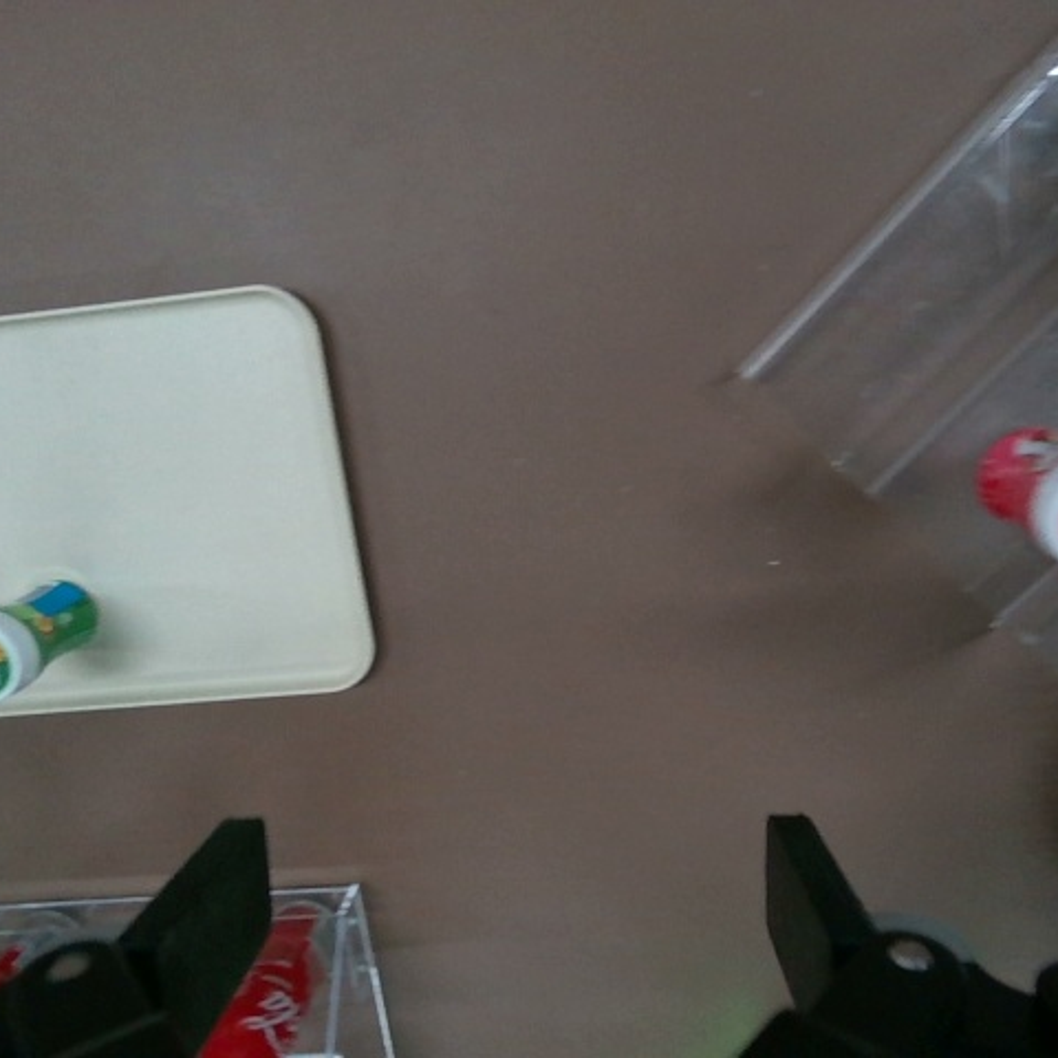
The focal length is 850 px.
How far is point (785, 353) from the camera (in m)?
0.51
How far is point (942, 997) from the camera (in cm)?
8.7
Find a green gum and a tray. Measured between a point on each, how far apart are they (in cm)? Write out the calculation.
Green gum: at (14, 640), depth ≈ 49.8 cm
Tray: at (148, 441), depth ≈ 54.4 cm
Gap across the image ≈ 13.5 cm
Depth gap = 54.4 − 49.8 = 4.6 cm
Total distance = √(gap across the image² + depth gap²) = √(13.5² + 4.6²) = 14.3 cm
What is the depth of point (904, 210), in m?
0.48
